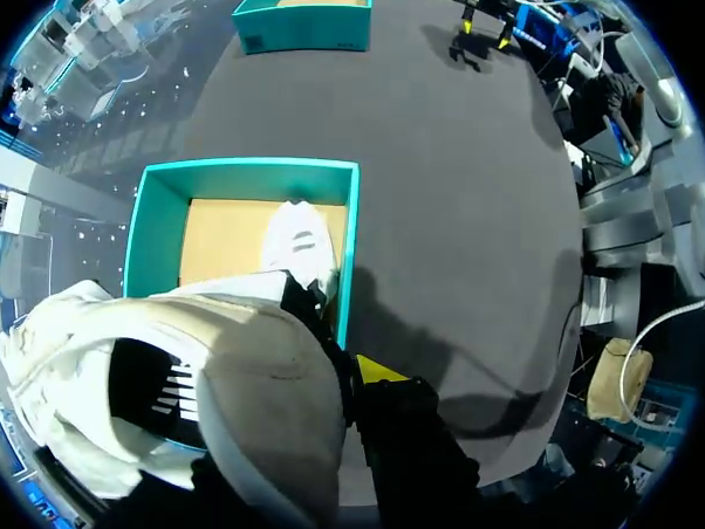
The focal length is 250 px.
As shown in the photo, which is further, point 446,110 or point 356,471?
point 446,110

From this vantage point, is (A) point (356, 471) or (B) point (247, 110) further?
(B) point (247, 110)

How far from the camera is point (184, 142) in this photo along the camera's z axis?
1.252 feet

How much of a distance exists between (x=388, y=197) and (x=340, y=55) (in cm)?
38.2

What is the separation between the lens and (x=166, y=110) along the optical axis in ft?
1.253

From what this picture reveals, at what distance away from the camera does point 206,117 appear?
1.275 feet

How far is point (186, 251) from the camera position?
1.195 feet

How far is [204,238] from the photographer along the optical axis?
37.0 cm

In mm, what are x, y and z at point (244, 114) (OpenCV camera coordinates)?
(-213, -302, 395)

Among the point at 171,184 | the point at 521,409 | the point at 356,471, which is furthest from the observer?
the point at 521,409

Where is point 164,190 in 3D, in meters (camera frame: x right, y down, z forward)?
(-0.289, -0.116, 0.289)

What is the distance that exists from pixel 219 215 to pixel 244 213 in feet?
0.154

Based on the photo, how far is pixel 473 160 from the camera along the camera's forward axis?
0.423m

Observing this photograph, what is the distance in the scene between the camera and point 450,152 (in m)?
0.420

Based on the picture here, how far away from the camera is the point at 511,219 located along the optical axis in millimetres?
420

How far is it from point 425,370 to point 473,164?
39.8 centimetres

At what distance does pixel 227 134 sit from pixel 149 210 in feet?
0.735
